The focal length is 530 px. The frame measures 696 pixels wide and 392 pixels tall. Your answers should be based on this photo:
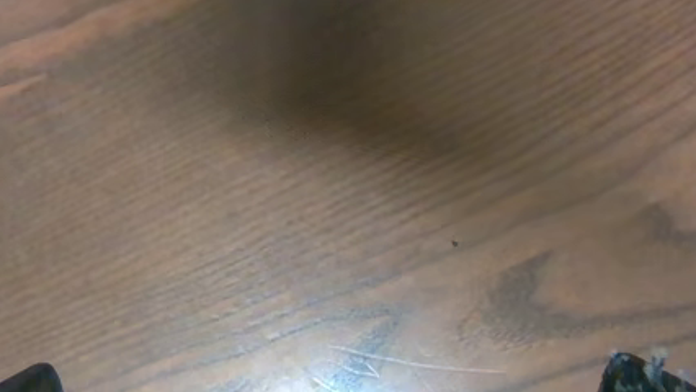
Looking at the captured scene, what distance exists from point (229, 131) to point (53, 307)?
0.406 ft

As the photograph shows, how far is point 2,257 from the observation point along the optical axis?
0.832 ft

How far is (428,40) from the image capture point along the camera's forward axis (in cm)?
26.2

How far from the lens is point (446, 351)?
0.249 metres

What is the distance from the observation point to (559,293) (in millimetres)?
251

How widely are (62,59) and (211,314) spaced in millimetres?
149

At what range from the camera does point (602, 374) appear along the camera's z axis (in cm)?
24.7

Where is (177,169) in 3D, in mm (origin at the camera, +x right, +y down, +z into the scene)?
(-84, -13, 257)

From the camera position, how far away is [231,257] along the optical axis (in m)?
0.253

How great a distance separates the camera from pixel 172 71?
0.859ft

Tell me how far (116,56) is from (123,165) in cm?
5.5

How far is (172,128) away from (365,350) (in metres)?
0.143

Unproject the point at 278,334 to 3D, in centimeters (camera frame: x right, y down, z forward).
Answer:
(-3.3, 6.6, 25.0)

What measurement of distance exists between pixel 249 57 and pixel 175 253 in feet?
0.337

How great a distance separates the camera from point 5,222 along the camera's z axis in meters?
0.255

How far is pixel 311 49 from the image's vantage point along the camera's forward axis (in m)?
0.262

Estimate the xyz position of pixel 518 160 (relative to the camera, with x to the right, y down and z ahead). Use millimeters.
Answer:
(80, -16, 257)

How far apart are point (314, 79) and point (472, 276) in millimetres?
122
